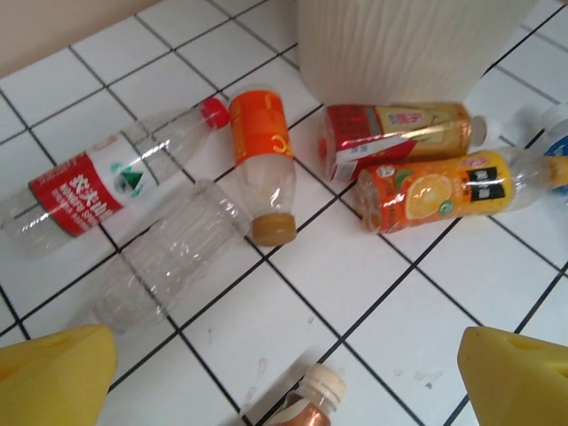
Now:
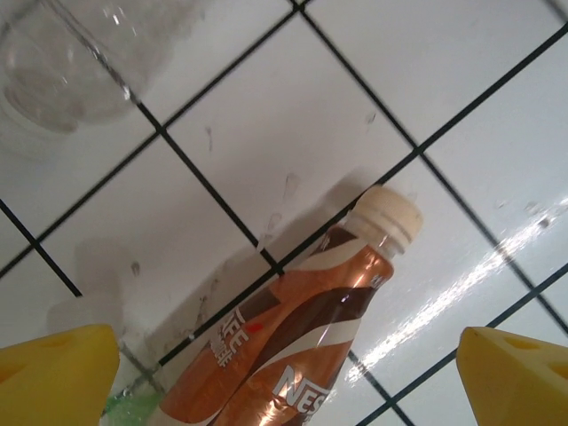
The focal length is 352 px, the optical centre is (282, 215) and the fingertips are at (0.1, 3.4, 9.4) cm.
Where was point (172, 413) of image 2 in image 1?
out of view
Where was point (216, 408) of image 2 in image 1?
out of view
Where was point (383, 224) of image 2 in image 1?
[320, 388]
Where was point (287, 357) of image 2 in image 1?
out of view
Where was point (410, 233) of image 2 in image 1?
[338, 396]
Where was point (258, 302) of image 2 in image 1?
out of view
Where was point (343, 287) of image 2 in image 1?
out of view
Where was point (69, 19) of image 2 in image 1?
[131, 266]
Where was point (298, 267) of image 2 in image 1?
[268, 423]
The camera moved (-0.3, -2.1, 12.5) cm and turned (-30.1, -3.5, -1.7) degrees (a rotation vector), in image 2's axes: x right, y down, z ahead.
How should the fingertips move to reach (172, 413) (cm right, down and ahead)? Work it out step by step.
In image 1: out of view, so can't triangulate
Depth by eye ≈ 15.2 cm
Right of the camera ≈ -4.8 cm
Down from the camera ≈ 8.7 cm
From the fingertips = (right, down, depth) - fingertips = (-4.8, 8.7, 15.2) - (0.1, 3.4, 9.4) = (-4.9, 5.3, 5.8) cm
If I closed now, would that point be between the fingertips? no
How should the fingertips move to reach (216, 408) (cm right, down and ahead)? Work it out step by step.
In image 1: out of view, so can't triangulate
Depth by eye ≈ 14.5 cm
Right of the camera ≈ -2.7 cm
Down from the camera ≈ 8.1 cm
From the fingertips = (right, down, depth) - fingertips = (-2.7, 8.1, 14.5) - (0.1, 3.4, 9.4) = (-2.8, 4.7, 5.1) cm
If I closed now, would that point be between the fingertips? no
